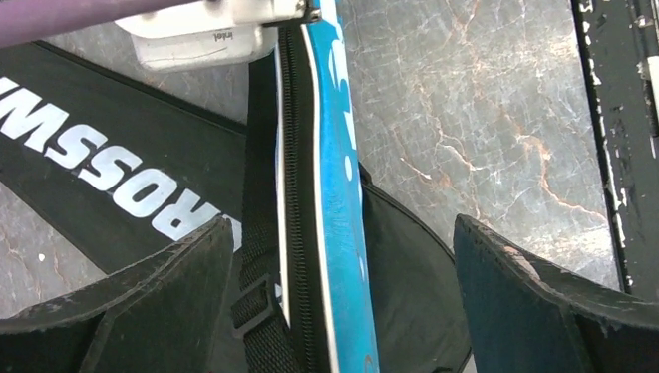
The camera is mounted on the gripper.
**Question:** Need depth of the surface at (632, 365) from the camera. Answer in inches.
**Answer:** The surface at (632, 365) sits about 2.2 in away.

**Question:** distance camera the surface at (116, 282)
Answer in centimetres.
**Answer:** It's about 9.2 cm away.

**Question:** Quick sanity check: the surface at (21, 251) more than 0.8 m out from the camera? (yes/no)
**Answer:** no

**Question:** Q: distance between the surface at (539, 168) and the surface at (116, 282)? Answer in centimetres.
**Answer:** roughly 36.9 cm

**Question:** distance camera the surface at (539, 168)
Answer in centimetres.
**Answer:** Looks like 37.7 cm.

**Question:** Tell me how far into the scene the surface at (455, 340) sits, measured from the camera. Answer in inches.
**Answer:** I'd say 14.6 in.

